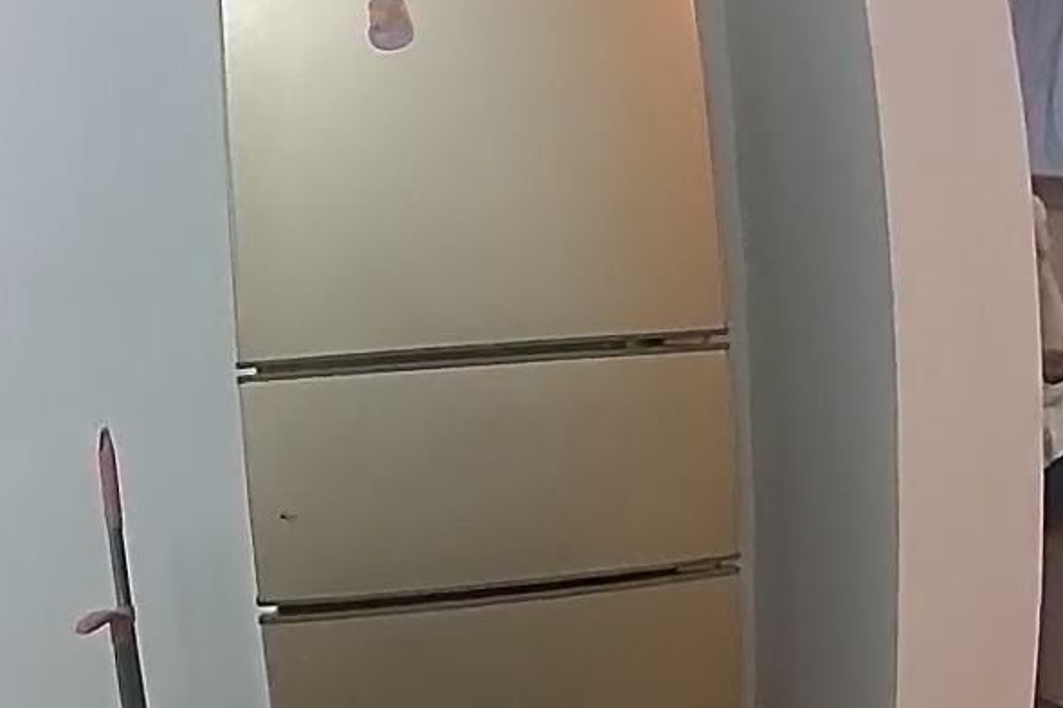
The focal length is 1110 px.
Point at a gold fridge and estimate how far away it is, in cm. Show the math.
Pixel: (480, 283)
Edge pixels: (234, 267), (716, 227)
Apparent size = √((716 - 234)² + (267 - 227)²) = 484 px
Physical size ≈ 51.0 cm
Depth = focal length × physical size / apparent size = 1110 × 51.0 / 484 = 117.0 cm
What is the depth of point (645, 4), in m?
1.13
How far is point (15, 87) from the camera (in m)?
1.51
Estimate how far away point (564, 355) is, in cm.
114.1
